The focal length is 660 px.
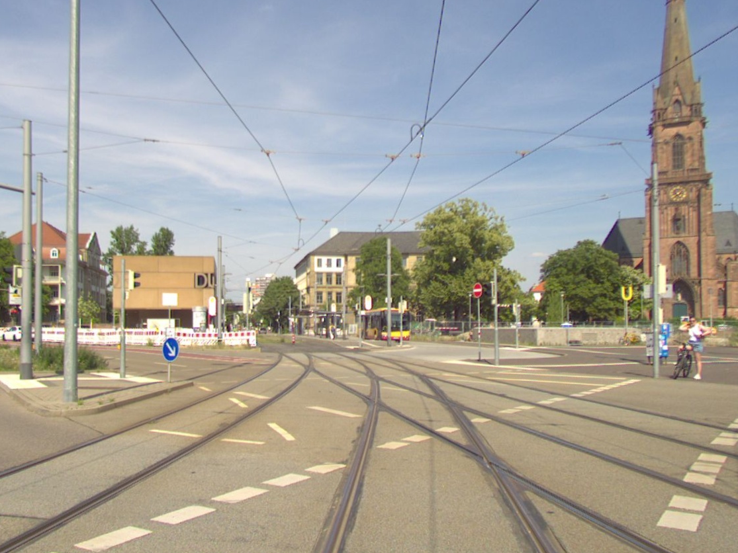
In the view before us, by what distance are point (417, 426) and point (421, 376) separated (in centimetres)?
1278

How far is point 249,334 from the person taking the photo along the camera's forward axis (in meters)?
45.0

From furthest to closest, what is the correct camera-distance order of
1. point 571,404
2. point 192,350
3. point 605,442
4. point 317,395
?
point 192,350 → point 317,395 → point 571,404 → point 605,442

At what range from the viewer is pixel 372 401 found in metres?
14.8

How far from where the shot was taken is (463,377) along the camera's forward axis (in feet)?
75.3

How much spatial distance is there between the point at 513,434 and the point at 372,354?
109 ft

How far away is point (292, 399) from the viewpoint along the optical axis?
1522 centimetres

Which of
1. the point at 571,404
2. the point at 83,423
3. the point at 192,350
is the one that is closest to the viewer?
the point at 83,423

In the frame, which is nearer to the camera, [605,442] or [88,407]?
[605,442]

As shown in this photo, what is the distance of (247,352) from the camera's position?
139 feet

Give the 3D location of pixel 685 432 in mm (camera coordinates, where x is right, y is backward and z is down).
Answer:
(4727, -10651, 2324)

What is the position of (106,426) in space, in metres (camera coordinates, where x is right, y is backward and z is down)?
(-4.31, -10.31, 2.40)

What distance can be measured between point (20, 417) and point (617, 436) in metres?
10.1

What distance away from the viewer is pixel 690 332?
20.6 m

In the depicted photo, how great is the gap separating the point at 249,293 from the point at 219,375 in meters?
22.1

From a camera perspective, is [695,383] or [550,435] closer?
[550,435]

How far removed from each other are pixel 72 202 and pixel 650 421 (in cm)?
1094

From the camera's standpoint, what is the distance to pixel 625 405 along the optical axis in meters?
14.6

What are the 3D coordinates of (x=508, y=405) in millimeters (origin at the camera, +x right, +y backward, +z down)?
(2919, -14493, 2676)

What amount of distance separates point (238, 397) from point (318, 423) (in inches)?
203

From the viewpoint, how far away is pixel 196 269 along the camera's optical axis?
192 ft

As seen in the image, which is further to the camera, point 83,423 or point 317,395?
point 317,395

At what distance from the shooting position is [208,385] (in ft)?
62.7
